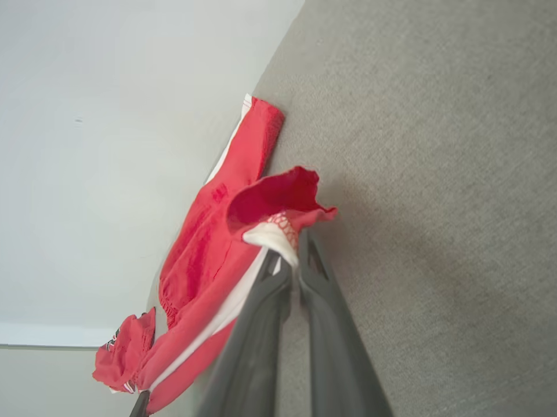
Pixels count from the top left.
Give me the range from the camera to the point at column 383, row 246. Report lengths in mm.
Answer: About 190 mm.
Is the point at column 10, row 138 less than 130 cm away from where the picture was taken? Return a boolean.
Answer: True
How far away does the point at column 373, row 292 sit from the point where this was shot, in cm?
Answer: About 18.7 cm.
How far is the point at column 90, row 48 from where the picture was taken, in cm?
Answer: About 56.2 cm.
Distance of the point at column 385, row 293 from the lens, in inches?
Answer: About 7.1 in.
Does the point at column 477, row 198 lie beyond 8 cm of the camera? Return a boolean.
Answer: True
